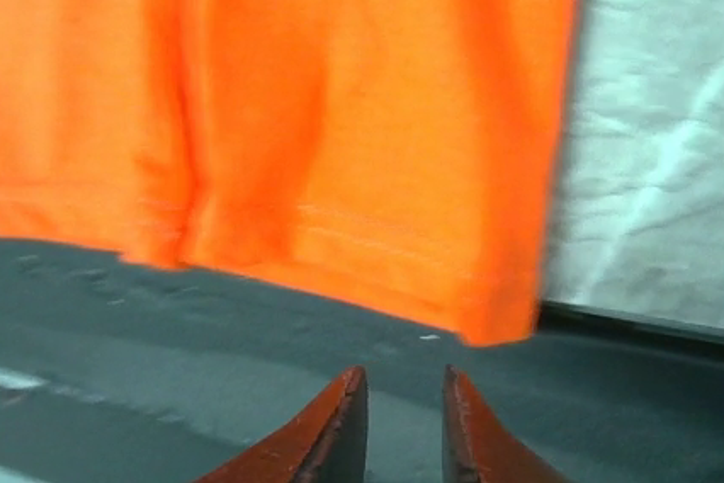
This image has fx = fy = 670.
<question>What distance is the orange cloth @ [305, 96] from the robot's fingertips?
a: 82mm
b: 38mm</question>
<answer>a: 82mm</answer>
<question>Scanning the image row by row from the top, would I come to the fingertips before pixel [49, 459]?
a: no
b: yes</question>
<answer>b: yes</answer>
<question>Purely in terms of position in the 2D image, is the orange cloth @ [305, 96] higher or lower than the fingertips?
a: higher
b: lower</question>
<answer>a: higher</answer>
